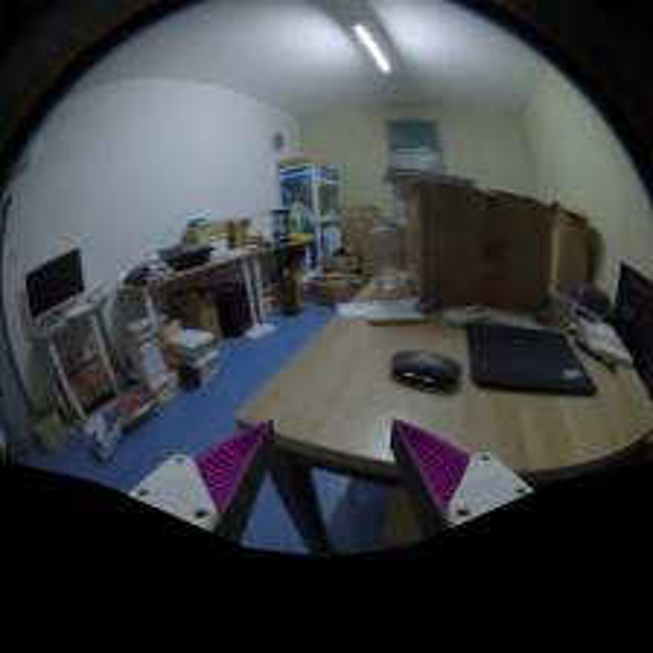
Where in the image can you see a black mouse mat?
[529, 357]

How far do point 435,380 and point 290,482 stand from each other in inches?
10.08

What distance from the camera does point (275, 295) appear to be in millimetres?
2937

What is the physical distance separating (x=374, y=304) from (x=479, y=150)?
409.5 cm

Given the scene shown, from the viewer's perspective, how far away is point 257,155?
2.868 metres

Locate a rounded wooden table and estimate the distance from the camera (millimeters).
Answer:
(365,409), 288 millimeters

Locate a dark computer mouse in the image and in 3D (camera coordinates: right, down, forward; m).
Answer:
(427,368), at (0.132, 0.056, 0.315)

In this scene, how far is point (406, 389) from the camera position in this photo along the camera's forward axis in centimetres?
31.6

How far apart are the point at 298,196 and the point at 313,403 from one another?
11.898ft

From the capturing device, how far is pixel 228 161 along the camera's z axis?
7.959 ft

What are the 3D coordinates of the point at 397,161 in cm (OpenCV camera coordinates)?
(113.9, -263.4, 336.1)

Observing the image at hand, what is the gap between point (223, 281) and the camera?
101.68 inches

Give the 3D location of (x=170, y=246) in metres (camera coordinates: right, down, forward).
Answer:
(-1.468, -0.746, 1.980)

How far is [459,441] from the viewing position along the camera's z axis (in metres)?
0.219

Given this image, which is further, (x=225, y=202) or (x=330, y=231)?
(x=330, y=231)

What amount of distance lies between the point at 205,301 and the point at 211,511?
7.176ft

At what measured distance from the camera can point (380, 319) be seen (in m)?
0.522

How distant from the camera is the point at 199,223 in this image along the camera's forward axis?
2.026 m

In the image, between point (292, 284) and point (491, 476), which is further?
point (292, 284)

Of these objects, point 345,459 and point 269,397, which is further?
point 269,397

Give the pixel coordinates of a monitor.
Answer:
[56, 284]
